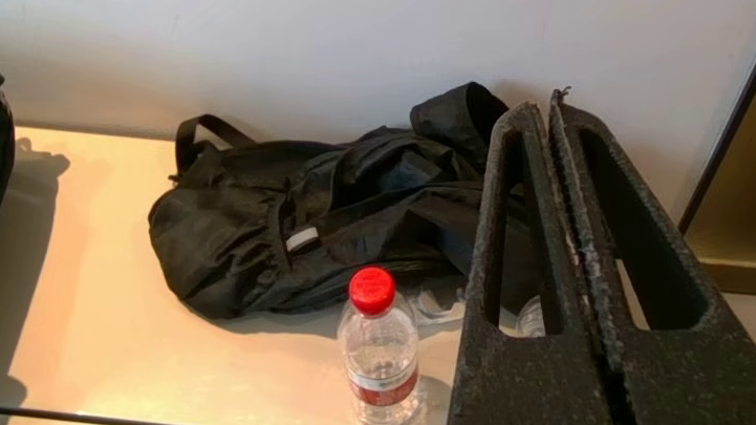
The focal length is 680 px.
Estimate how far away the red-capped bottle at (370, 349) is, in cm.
50.8
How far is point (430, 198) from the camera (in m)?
0.616
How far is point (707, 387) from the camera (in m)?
0.074
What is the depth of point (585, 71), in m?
0.700
